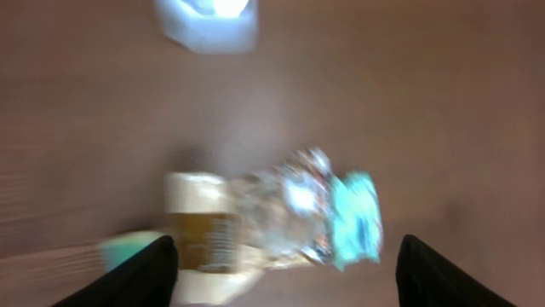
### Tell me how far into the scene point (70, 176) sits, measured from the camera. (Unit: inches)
13.0 inches

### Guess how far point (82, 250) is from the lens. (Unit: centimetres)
32.8 centimetres

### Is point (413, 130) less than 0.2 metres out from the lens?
No

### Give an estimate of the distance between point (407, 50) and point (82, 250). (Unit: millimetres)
542 millimetres

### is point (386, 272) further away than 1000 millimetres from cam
No

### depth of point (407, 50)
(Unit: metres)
0.446 metres

